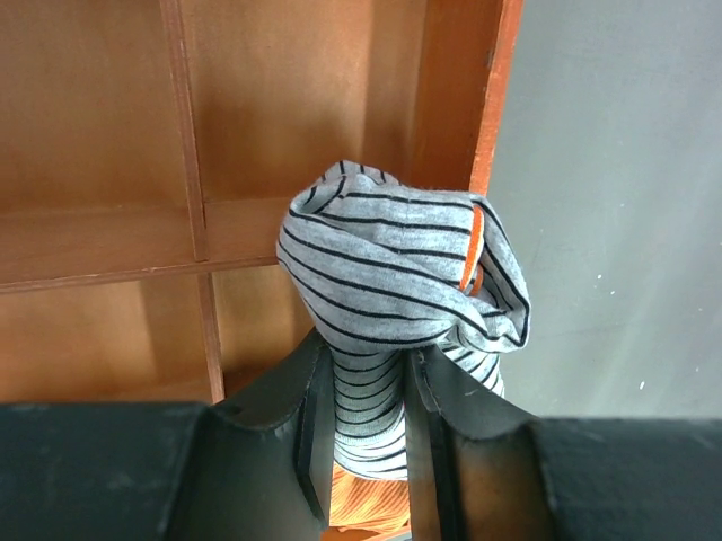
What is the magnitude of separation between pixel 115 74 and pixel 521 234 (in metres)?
0.182

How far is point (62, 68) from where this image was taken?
0.408ft

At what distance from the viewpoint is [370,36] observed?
148 mm

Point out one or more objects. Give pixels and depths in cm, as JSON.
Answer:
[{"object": "rolled grey-and-white striped boxer shorts", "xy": [395, 271], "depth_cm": 10.3}, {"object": "orange compartment tray", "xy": [113, 237], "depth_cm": 13.2}]

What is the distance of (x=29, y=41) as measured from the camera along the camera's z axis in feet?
0.391

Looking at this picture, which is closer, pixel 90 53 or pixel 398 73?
pixel 90 53

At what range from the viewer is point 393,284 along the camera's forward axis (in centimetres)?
10.3

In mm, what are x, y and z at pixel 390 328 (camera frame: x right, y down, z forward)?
(6, 14, 106)

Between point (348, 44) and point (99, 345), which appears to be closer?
point (348, 44)

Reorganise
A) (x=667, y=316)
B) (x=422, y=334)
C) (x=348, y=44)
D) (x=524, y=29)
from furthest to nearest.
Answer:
(x=667, y=316)
(x=524, y=29)
(x=348, y=44)
(x=422, y=334)

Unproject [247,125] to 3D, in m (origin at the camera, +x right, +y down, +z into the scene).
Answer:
(-0.040, -0.049, 0.149)

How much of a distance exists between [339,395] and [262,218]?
0.065m

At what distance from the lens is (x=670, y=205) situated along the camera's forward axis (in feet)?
0.815

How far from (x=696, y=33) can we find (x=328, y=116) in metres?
0.174

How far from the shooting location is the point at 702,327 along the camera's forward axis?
0.332 m

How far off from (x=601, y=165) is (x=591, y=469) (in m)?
0.221

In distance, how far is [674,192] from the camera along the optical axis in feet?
0.800

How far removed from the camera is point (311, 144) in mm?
160
